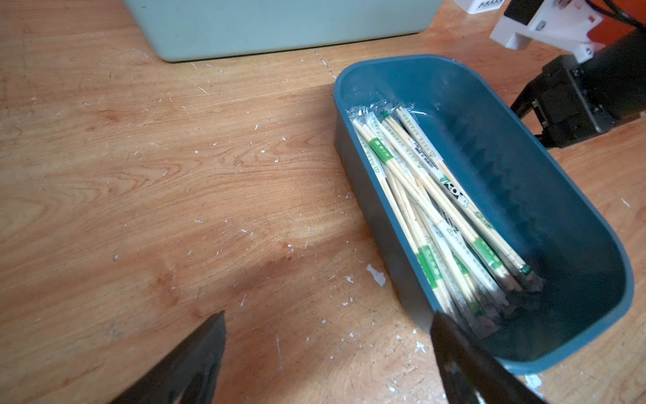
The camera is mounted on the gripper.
Input: Compute the lateral displacement of the paired disposable chopsticks at (437, 216) from the center of the fingertips. (Unit: inches)
Output: 4.0 inches right
